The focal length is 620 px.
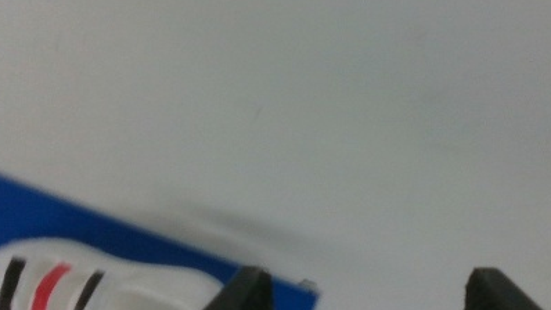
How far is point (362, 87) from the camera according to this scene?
0.361 metres

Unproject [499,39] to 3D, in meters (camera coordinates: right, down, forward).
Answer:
(0.136, -0.070, 0.370)

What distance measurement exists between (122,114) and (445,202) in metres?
0.188

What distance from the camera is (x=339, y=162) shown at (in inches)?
13.86

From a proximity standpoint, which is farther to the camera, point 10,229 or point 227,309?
point 10,229

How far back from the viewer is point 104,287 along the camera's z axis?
0.296 m

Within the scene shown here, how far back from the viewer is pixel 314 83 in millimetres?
360

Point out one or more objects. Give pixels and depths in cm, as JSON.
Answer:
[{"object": "sandal", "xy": [80, 306], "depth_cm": 28.9}]

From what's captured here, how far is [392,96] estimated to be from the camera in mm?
361

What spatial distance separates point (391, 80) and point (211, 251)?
5.56 inches

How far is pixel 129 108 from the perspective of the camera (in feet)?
1.163

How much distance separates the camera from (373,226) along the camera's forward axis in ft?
1.138

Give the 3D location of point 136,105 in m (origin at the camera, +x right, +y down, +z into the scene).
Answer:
(-0.077, -0.027, 0.355)

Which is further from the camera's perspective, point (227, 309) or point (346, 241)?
point (346, 241)

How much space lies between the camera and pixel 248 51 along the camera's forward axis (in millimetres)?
363

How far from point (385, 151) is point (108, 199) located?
15.4cm

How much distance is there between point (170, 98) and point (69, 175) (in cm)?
6.7
